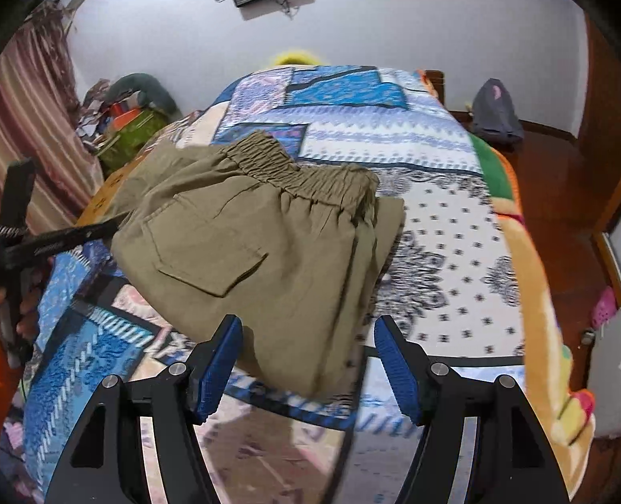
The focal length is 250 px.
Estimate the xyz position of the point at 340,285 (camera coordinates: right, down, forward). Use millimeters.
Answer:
(18, 20, 146)

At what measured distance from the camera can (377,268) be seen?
178 millimetres

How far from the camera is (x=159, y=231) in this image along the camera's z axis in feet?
0.566

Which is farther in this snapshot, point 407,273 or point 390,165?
point 390,165

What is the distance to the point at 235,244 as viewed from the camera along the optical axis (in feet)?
0.532

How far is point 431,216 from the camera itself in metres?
0.217

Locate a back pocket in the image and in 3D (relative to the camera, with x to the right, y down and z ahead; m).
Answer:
(210, 255), at (-0.068, 0.002, 0.158)

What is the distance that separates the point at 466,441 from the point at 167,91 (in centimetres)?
201.8

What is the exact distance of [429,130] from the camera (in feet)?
0.892

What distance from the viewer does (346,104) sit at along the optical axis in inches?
12.60

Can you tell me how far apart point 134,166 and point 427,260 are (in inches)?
39.79

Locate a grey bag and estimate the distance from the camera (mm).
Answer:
[495,114], 892 mm

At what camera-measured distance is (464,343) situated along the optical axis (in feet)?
0.465

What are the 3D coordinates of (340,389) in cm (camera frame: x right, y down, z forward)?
(1.8, 8.2, 13.1)

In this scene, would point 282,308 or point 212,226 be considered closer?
point 282,308

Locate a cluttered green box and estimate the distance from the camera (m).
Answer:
(129, 130), 1.135 m

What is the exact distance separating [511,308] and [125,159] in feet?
6.284

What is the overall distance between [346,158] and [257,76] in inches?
21.97

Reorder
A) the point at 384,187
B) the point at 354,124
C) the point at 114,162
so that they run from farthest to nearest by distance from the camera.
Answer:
1. the point at 114,162
2. the point at 354,124
3. the point at 384,187

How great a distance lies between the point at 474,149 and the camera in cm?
25.2
